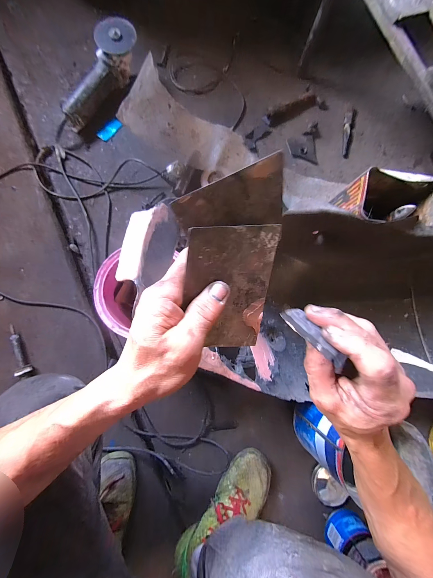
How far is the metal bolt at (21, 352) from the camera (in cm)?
50.8
